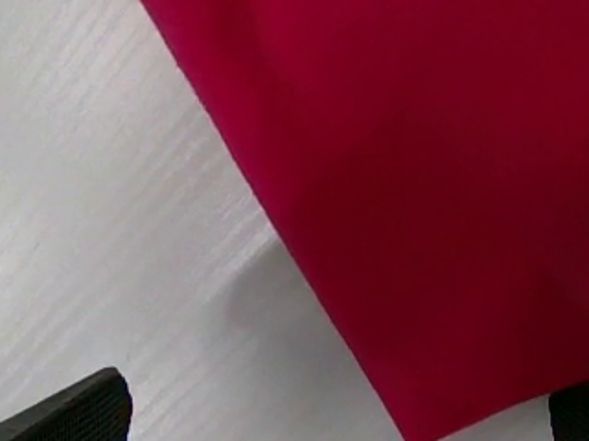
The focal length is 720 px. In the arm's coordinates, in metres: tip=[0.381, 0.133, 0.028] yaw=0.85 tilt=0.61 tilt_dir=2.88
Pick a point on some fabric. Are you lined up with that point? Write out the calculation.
Fabric: pixel (426, 35)
Going straight down, the gripper lands at: (352, 364)
Gap right in the picture ≈ 0.014 m
Gap up in the picture ≈ 0.069 m
Picture right, in the arm's axes = (cos(yaw), sin(yaw)) = (cos(0.85), sin(0.85)) = (0.660, 0.751)
Picture up, in the arm's axes = (-sin(yaw), cos(yaw)) = (-0.751, 0.660)
Move = gap right × picture right + gap up × picture up = 0.014 × (0.660, 0.751) + 0.069 × (-0.751, 0.660) = (-0.043, 0.056) m
New position = tip + move = (0.381, 0.133) + (-0.043, 0.056) = (0.338, 0.189) m
Distance to move = √((-0.043)² + 0.056²) = 0.071 m
Lined up (within 0.02 m)? 0.071 ≥ 0.02, so no
